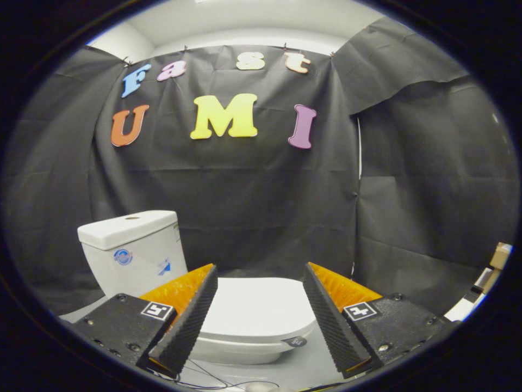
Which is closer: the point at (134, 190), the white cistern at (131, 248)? the white cistern at (131, 248)
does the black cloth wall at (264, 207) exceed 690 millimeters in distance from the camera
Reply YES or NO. YES
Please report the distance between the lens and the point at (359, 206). 933 millimeters
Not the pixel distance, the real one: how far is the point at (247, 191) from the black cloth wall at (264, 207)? 152 millimeters
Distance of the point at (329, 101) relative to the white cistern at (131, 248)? 1302 millimeters
